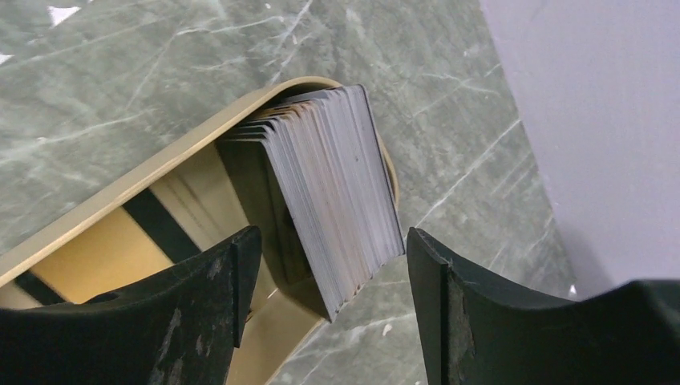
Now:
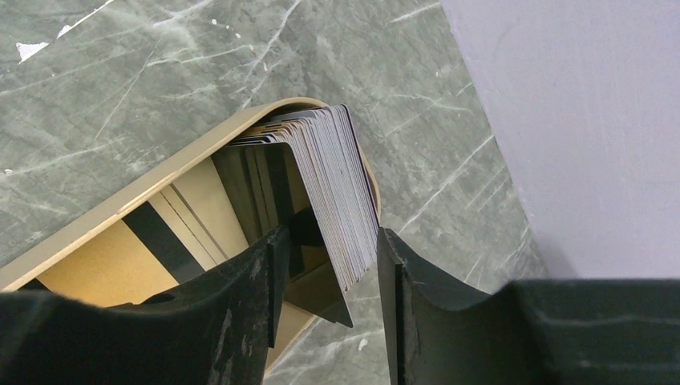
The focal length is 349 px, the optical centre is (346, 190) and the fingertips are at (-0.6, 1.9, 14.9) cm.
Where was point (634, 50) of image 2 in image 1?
out of view
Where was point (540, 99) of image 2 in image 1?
[573, 80]
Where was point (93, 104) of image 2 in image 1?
[124, 73]
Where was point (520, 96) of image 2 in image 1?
[550, 78]
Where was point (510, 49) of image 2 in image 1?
[543, 27]
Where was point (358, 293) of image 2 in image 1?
[383, 277]
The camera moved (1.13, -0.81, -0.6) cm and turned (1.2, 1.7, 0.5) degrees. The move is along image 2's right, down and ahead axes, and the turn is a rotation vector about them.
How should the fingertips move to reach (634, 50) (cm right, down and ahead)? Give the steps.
Same point in image 1: out of view, so can't triangulate
Depth by eye: about 24.2 cm
Right of the camera: about 20.3 cm
Down from the camera: about -9.8 cm
From the fingertips = (right, down, depth) - fingertips = (20.3, -9.8, 24.2) - (-0.6, 1.9, 14.9) = (20.9, -11.7, 9.3) cm
Between the fingers? no
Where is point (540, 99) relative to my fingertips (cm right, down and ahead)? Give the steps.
Same point in image 1: (573, 80)
Lens distortion: small
Without the rotation = (573, 80) rotated by (-1.2, -1.7, -0.5) degrees = (556, 88)
Parallax in x = 556 - 540 = 16 px
Pixels from centre = 556 - 346 = 210 px
Depth = (focal length * move right - pixels from centre * move ahead) / parallax = (349 * 1.13 - 210 * (-0.6)) / 16 = (394.37 - (-126)) / 16 = 520.37 / 16 = 32.5 cm
Right of the camera: about 18.3 cm
Down from the camera: about -8.6 cm
From the fingertips = (right, down, depth) - fingertips = (18.3, -8.6, 32.5) - (-0.6, 1.9, 14.9) = (18.9, -10.5, 17.6) cm
Between the fingers? no
